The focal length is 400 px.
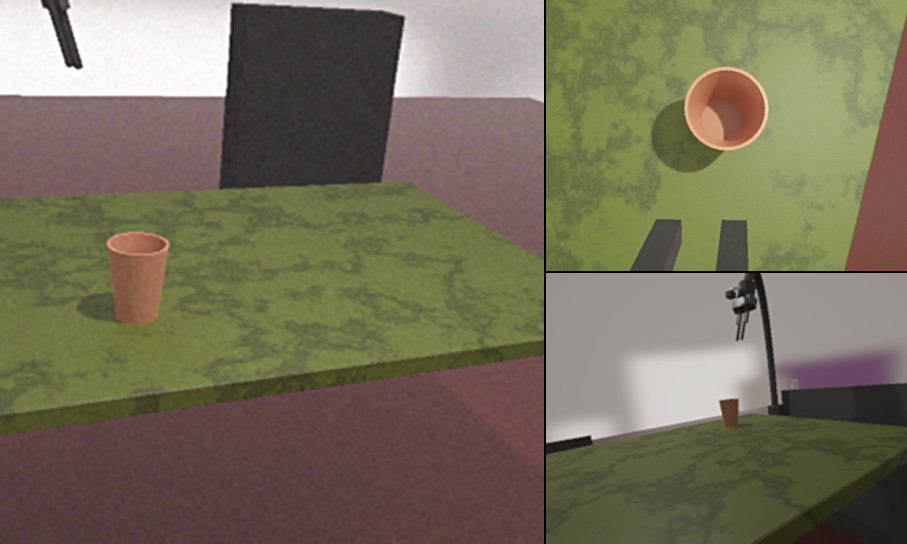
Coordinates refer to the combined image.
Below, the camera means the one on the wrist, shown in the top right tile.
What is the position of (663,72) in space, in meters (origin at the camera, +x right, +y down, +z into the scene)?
(-0.079, -0.079, 0.501)

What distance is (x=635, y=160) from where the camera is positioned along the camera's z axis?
0.49 meters

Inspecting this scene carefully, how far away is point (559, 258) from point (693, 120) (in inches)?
9.46

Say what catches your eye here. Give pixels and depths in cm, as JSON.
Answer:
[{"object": "cup", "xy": [726, 108], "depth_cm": 49.8}]

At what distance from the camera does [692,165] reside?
495 millimetres

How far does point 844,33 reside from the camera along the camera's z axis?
51.7cm

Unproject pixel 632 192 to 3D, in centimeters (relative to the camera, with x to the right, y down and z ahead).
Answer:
(-11.5, 7.0, 49.0)

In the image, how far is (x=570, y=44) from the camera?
0.50 meters

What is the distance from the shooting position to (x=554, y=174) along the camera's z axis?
19.15 inches

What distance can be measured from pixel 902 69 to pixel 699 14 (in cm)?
88.5

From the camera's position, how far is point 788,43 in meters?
0.51

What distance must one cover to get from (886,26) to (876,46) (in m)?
0.03

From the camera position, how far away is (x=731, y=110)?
19.63 inches

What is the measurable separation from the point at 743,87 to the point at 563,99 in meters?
0.23

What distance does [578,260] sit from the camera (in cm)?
48.1
